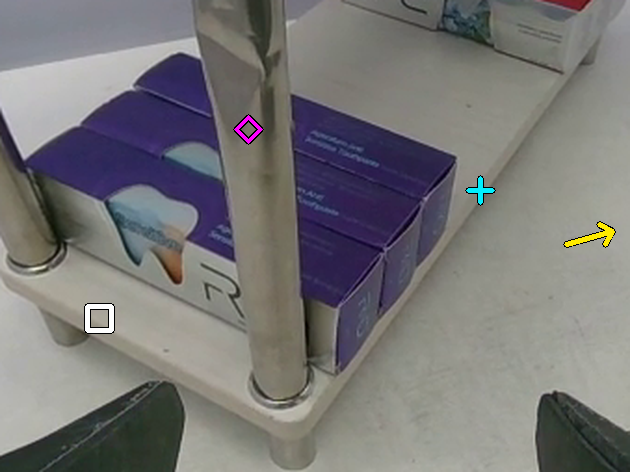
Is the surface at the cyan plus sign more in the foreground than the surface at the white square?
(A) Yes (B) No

(B) No

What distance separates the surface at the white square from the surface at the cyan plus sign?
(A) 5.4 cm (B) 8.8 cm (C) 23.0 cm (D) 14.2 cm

(C) 23.0 cm

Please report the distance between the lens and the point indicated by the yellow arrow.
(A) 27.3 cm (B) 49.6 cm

(B) 49.6 cm

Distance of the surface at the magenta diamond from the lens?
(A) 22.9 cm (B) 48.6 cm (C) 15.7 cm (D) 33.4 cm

(A) 22.9 cm

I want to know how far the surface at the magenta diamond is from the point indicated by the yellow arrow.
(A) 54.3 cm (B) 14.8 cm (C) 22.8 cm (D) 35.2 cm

(D) 35.2 cm

